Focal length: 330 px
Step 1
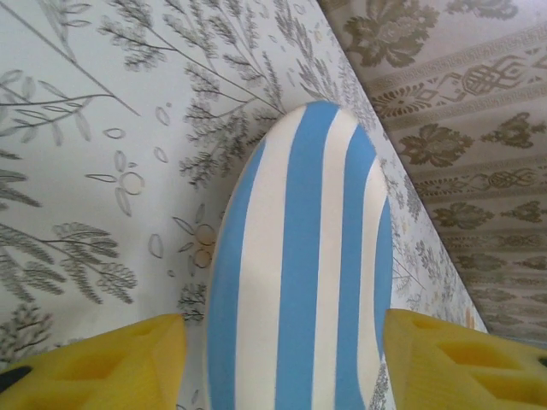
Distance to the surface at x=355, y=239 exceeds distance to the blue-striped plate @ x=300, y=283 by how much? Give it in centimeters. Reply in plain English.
5.7 cm.
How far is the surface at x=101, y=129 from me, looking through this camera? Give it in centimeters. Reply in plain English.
10.9 cm from the camera.
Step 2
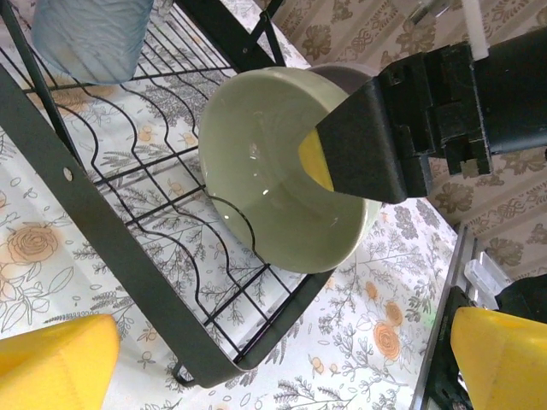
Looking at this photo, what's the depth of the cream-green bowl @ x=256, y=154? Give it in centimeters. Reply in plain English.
28.2 cm from the camera.
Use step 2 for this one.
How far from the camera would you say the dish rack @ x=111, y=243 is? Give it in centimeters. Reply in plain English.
Roughly 18.9 cm from the viewpoint.
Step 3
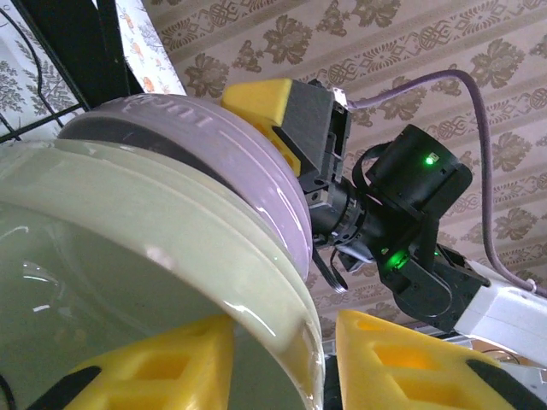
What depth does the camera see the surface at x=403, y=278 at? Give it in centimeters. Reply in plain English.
About 28.1 cm from the camera.
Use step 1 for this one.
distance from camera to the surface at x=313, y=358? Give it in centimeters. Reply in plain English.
About 17.4 cm.
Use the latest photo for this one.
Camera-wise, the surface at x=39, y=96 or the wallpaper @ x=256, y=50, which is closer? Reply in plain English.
Going with the surface at x=39, y=96.
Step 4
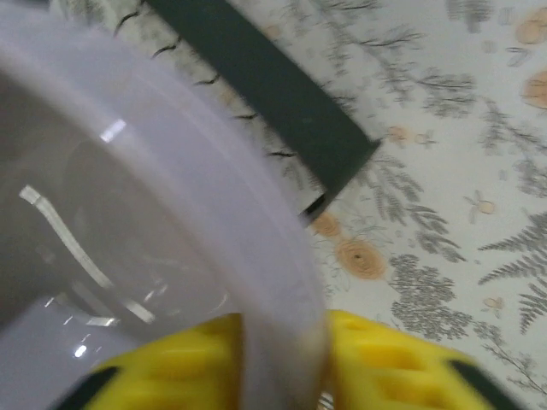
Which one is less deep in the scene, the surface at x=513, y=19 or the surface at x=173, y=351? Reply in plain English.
Closer: the surface at x=173, y=351
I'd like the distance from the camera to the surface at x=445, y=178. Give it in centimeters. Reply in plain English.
18.8 cm or so.
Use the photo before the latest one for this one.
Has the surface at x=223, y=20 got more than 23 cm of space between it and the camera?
yes
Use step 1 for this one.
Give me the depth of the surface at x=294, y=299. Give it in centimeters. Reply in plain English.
Roughly 15.8 cm.
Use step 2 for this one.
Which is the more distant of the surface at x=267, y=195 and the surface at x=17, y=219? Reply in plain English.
Looks like the surface at x=267, y=195.
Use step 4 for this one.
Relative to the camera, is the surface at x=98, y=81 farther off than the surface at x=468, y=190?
no
